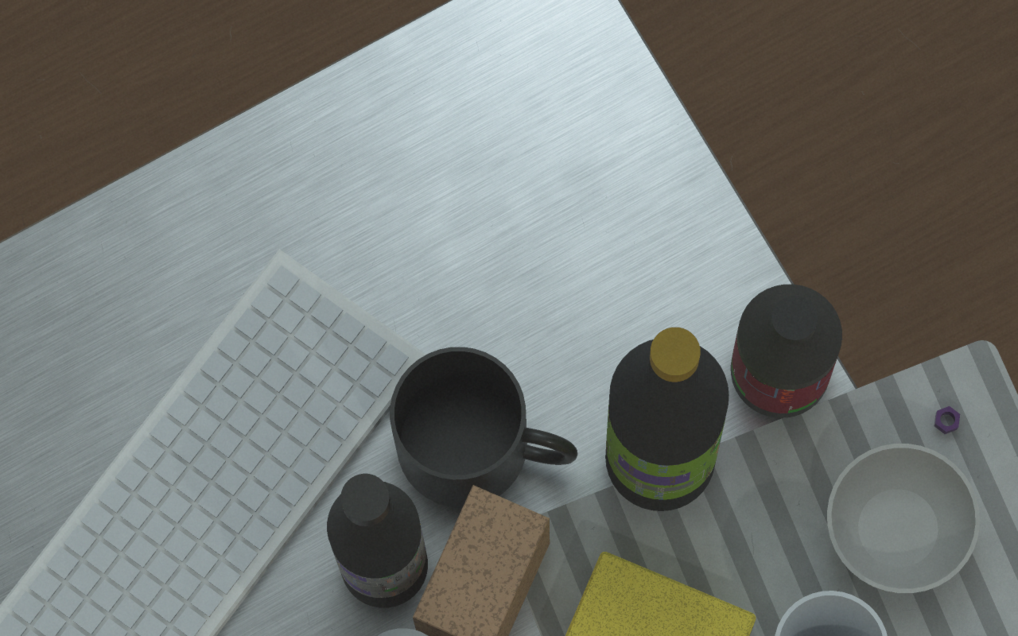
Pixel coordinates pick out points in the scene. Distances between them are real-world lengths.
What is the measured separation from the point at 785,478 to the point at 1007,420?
159mm

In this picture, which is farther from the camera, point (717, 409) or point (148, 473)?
point (148, 473)

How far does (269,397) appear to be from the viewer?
224.9 centimetres

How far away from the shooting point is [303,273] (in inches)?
89.55

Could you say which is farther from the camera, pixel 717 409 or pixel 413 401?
pixel 413 401

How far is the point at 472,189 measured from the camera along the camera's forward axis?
2303 mm

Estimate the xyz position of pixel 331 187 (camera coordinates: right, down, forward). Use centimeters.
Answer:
(-12.5, -9.2, 230.5)

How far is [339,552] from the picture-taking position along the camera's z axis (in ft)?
6.864

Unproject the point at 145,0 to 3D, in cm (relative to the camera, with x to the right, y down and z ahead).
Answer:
(-36.4, -31.8, 327.0)

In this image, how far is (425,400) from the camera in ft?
7.416

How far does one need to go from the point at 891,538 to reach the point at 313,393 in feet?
1.341

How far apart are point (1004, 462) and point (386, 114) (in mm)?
497

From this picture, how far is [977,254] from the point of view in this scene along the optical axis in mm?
3191

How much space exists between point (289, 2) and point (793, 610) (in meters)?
1.315

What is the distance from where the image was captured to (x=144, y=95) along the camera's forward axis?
10.646 feet

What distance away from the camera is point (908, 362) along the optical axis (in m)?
3.164

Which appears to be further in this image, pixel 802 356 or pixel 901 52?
pixel 901 52
